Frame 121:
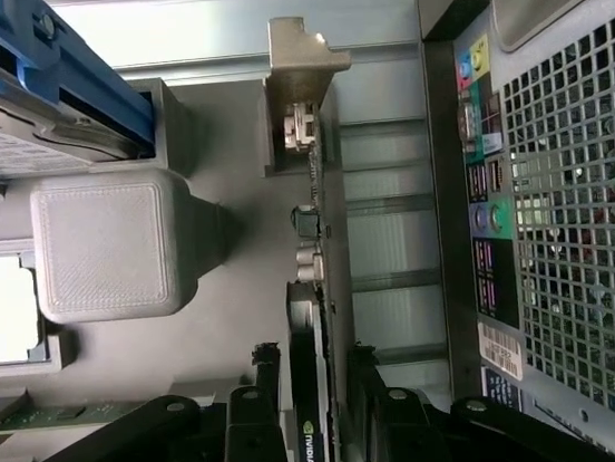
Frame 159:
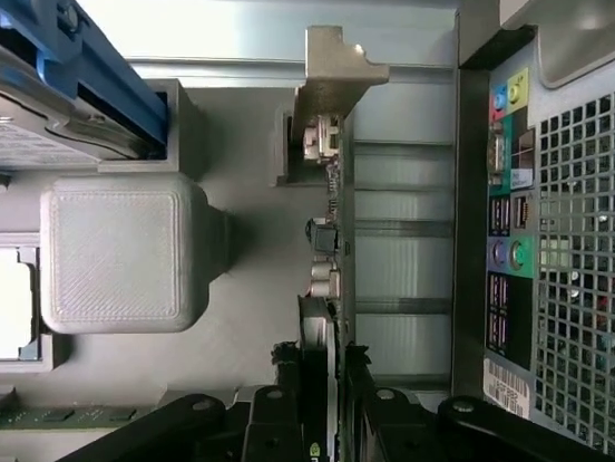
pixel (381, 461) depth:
8cm
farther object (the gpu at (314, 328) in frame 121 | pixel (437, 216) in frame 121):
pixel (437, 216) in frame 121
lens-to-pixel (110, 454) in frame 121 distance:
8cm
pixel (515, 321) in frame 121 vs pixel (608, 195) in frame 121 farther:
pixel (515, 321) in frame 121
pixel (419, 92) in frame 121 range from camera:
23cm
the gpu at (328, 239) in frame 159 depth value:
15cm
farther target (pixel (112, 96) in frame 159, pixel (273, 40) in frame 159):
pixel (273, 40) in frame 159
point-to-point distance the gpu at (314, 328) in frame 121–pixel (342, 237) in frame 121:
9cm
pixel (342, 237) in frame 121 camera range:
22cm
